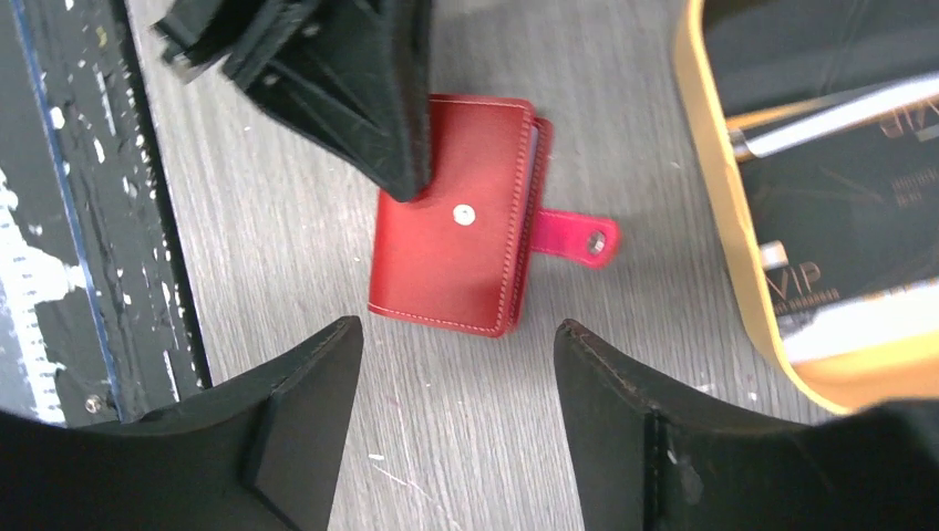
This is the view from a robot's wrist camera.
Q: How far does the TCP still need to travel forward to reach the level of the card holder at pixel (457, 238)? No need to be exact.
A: Close to 7 cm.
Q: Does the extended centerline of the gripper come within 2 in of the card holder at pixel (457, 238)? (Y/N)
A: Y
